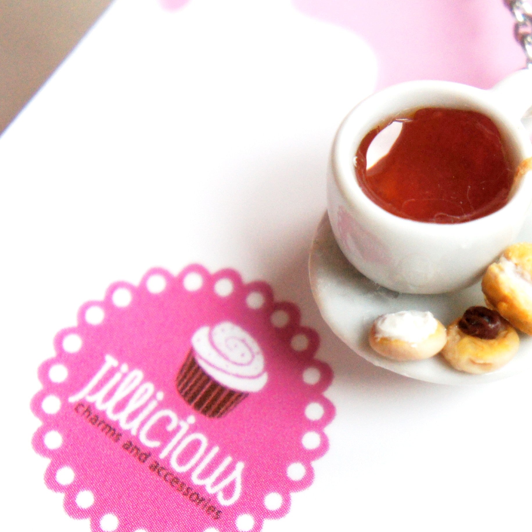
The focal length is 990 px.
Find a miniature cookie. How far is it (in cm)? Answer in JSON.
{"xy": [528, 288], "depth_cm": 8.3}
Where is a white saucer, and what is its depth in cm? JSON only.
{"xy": [374, 300], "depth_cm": 8.9}
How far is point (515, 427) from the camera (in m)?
0.094
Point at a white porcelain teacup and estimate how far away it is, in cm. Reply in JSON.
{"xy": [417, 239], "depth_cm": 8.0}
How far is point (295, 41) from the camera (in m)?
0.106
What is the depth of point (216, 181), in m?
0.101
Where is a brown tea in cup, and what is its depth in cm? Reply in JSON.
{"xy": [436, 165], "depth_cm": 8.6}
